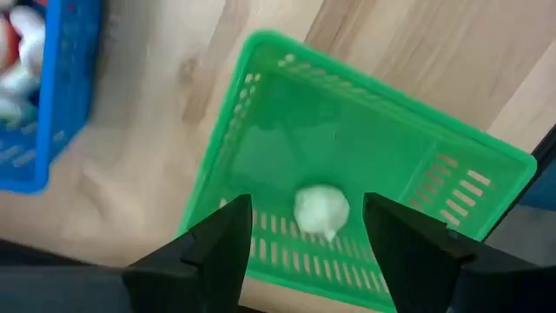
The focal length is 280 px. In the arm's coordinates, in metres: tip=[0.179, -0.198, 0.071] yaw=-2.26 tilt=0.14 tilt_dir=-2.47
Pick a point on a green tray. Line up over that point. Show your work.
Green tray: at (260, 113)
Going straight down, the gripper lands at: (280, 145)
Gap right in the picture ≈ -0.012 m
Gap up in the picture ≈ 0.021 m
Picture right, in the arm's axes = (cos(yaw), sin(yaw)) = (cos(-2.26), sin(-2.26)) = (-0.636, -0.772)
Picture up, in the arm's axes = (-sin(yaw), cos(yaw)) = (0.772, -0.636)
Move = gap right × picture right + gap up × picture up = -0.012 × (-0.636, -0.772) + 0.021 × (0.772, -0.636) = (0.024, -0.004) m
Goal = tip + move = (0.179, -0.198) + (0.024, -0.004) = (0.203, -0.202) m
Distance to move = √(0.024² + (-0.004)²) = 0.024 m
Lined up to begin with (within 0.02 m)? 0.024 ≥ 0.02, so no
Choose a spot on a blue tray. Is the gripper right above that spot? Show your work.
Blue tray: at (52, 113)
Going straight down, the gripper lands at: (280, 145)
Gap right in the picture ≈ -0.096 m
Gap up in the picture ≈ 0.035 m
Picture right, in the arm's axes = (cos(yaw), sin(yaw)) = (cos(-2.26), sin(-2.26)) = (-0.636, -0.772)
Picture up, in the arm's axes = (-sin(yaw), cos(yaw)) = (0.772, -0.636)
Move = gap right × picture right + gap up × picture up = -0.096 × (-0.636, -0.772) + 0.035 × (0.772, -0.636) = (0.088, 0.052) m
Goal = tip + move = (0.179, -0.198) + (0.088, 0.052) = (0.267, -0.146) m
Distance to move = √(0.088² + 0.052²) = 0.102 m
Lined up (within 0.02 m)? 0.102 ≥ 0.02, so no
